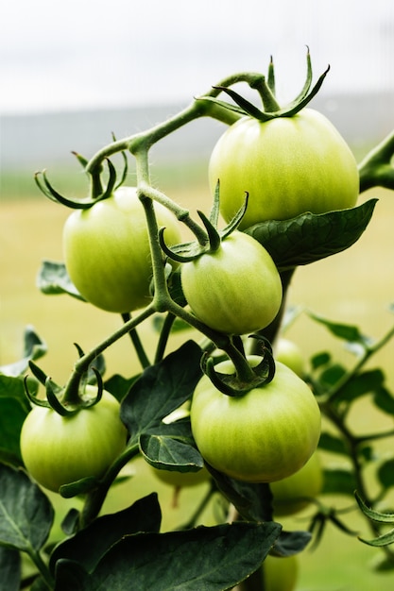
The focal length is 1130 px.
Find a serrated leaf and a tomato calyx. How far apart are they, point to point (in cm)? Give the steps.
Serrated leaf: pixel (176, 560), depth ≈ 47.8 cm
Tomato calyx: pixel (269, 95), depth ≈ 47.9 cm
Offset in the image plane ≈ 20.1 cm
Depth offset = 47.9 - 47.8 = 0.1 cm
Total distance = √(offset in the image plane² + depth offset²) = √(20.1² + 0.1²) = 20.1 cm
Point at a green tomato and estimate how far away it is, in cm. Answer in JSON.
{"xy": [282, 167], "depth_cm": 46.2}
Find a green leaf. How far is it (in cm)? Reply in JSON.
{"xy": [312, 234], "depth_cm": 46.6}
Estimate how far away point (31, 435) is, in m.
0.490
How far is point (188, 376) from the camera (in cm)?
50.2
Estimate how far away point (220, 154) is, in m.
0.478
